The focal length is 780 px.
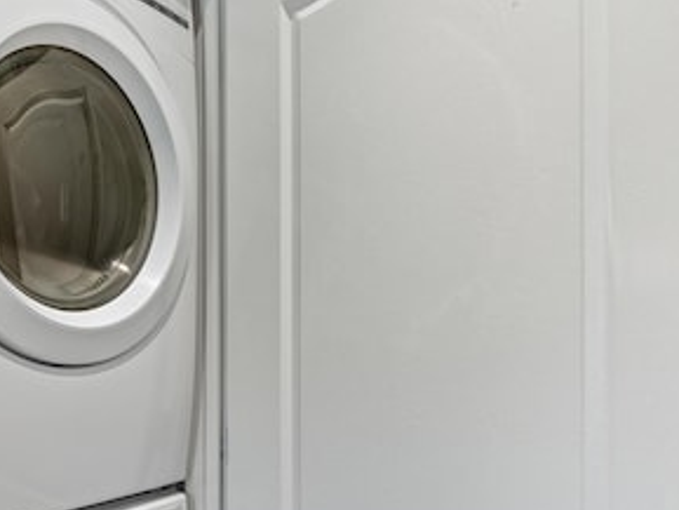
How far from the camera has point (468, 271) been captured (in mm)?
1098

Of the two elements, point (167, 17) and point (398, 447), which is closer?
point (398, 447)

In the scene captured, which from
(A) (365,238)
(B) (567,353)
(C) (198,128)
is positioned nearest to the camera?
(B) (567,353)

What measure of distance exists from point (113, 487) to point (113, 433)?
9 cm

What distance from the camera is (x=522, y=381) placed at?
1032 millimetres

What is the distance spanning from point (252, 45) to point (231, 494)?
792 millimetres

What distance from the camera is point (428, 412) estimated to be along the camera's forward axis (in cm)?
111

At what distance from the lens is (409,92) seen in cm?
119

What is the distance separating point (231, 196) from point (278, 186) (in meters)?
0.12

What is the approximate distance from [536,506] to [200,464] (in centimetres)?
66

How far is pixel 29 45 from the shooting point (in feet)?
3.69

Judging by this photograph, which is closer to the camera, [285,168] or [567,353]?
[567,353]

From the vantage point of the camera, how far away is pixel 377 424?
3.83 feet

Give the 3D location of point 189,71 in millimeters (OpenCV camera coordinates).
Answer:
(-265, -316, 1410)

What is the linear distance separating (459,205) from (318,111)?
1.03ft

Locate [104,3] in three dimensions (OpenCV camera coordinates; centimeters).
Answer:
(-36, -38, 123)

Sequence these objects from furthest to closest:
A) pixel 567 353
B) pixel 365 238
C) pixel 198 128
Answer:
pixel 198 128 → pixel 365 238 → pixel 567 353

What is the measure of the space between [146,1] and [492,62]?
0.59 m

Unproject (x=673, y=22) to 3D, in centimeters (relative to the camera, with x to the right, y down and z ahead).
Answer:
(39, -27, 95)

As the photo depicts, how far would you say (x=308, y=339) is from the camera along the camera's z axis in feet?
4.16

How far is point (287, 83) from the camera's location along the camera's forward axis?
135 cm

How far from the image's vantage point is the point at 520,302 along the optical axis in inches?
41.1
